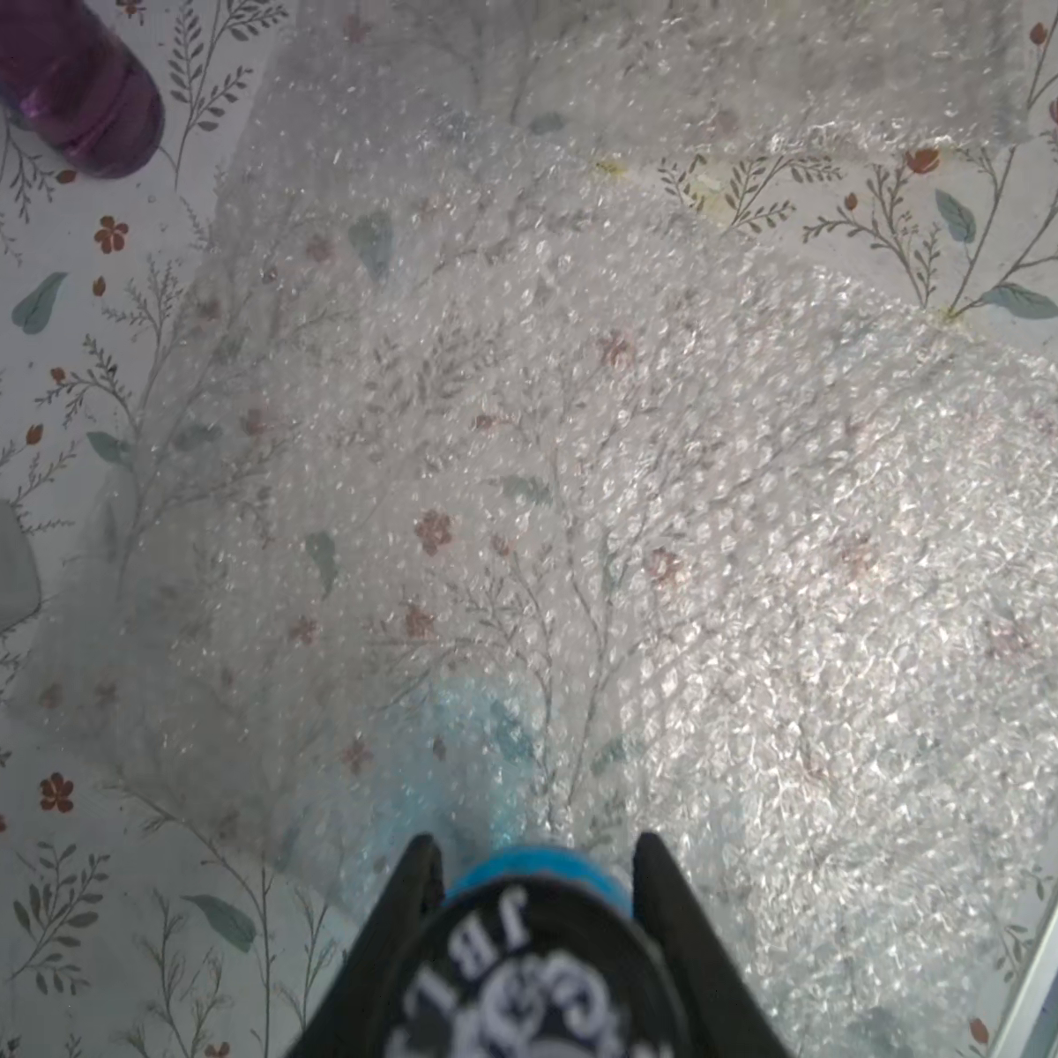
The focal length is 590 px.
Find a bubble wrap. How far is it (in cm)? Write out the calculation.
Position in the image: (581, 538)
Edge pixels: (475, 859), (753, 244)
Size in pixels = √((753 - 475)² + (859 - 244)²) = 675 px
True size ≈ 26.2 cm
Depth = focal length · true size / size in pixels = 590 · 26.2 / 675 = 22.9 cm
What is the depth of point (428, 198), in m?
0.260
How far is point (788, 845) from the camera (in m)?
0.229
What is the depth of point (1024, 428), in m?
0.231
